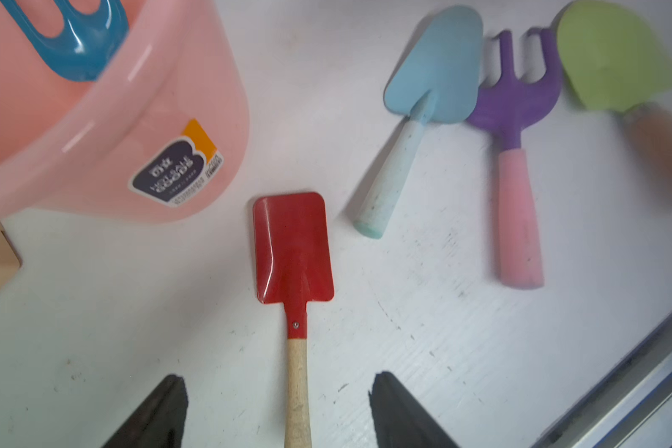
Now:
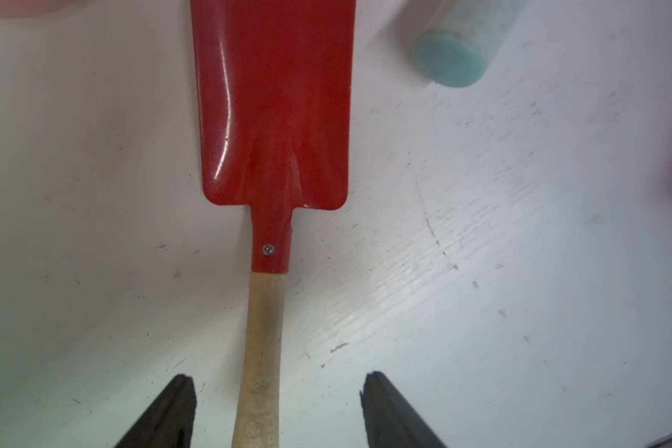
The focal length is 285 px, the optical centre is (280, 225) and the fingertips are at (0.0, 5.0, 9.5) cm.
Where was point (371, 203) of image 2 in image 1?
[347, 296]
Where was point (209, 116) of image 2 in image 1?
[261, 258]
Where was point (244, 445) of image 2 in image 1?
[292, 444]
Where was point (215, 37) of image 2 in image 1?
[264, 222]
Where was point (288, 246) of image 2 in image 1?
[306, 323]
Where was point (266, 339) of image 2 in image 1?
[298, 376]
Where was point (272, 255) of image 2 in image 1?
[298, 328]
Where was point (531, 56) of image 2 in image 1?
[409, 220]
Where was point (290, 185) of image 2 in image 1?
[303, 290]
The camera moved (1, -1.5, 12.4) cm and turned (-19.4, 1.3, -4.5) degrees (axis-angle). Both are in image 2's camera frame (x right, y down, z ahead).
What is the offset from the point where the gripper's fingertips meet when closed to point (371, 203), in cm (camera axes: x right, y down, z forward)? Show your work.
Match in image 1: (347, 296)
Lens distortion: small
Without the rotation = (347, 296) rotated by (19.4, -1.3, 4.5) degrees = (337, 203)
Parallax in x = 337 - 371 = -34 px
Pixels from centre = 337 - 280 = 57 px
Depth = (focal length × move right - pixels from centre × move ahead) / parallax = (285 × 1 - 57 × 12.4) / (-34) = (285 - 706.8) / (-34) = -421.8 / (-34) = 12.4 cm
Right of the camera = (x - centre x) × depth / focal length = (371 - 280) × 12.4 / 285 = 4.0 cm
Down from the camera = (y - centre y) × depth / focal length = (203 - 225) × 12.4 / 285 = -1.0 cm
Offset = (right, down, depth) - fingertips = (4.0, -1.0, 12.4) - (0.0, 5.0, 9.5) = (4.0, -6.0, 2.9) cm
Between the fingers? no
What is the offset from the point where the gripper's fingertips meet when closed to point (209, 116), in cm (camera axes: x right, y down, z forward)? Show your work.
Match in image 1: (261, 258)
Lens distortion: small
Without the rotation = (261, 258) rotated by (19.4, -1.3, 4.5) degrees = (255, 158)
Parallax in x = 255 - 209 = 46 px
Pixels from centre = 255 - 280 = -25 px
Depth = (focal length × move right - pixels from centre × move ahead) / parallax = (285 × 1 - (-25) × 12.4) / 46 = (285 - (-310)) / 46 = 595 / 46 = 12.9 cm
Right of the camera ≈ -3.2 cm
Down from the camera ≈ -4.6 cm
Offset = (right, down, depth) - fingertips = (-3.2, -4.6, 12.9) - (0.0, 5.0, 9.5) = (-3.2, -9.6, 3.4) cm
Between the fingers? no
